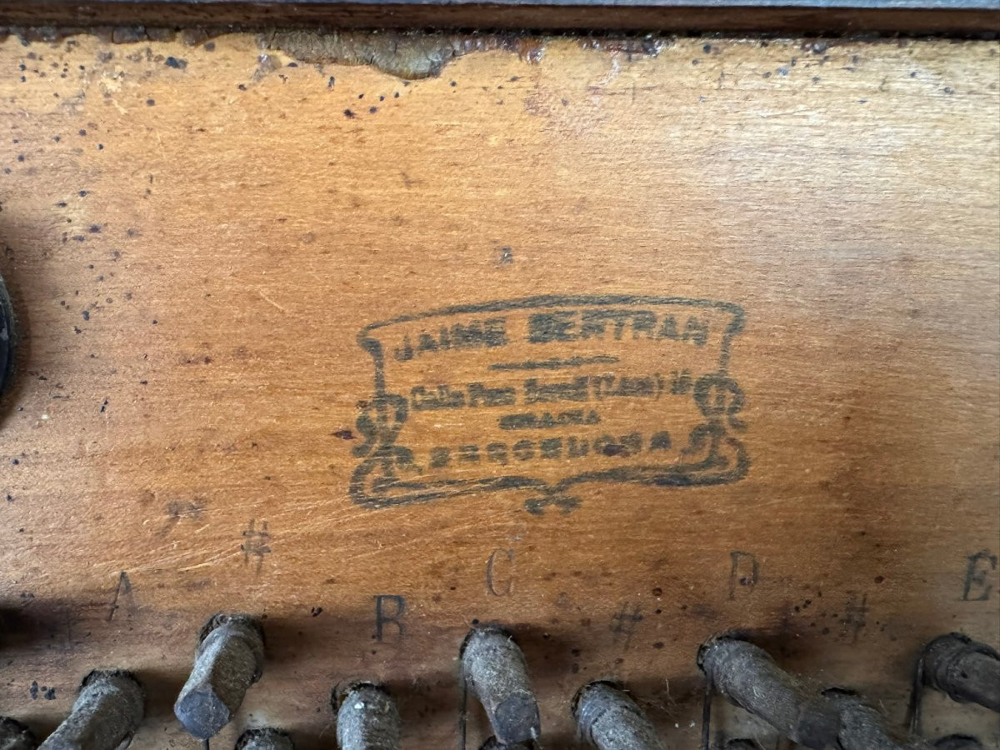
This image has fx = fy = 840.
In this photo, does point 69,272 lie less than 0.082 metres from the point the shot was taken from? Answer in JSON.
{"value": false}
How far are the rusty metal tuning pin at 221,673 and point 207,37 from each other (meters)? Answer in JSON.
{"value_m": 0.078}
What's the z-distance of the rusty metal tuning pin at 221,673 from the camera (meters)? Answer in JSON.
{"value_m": 0.101}
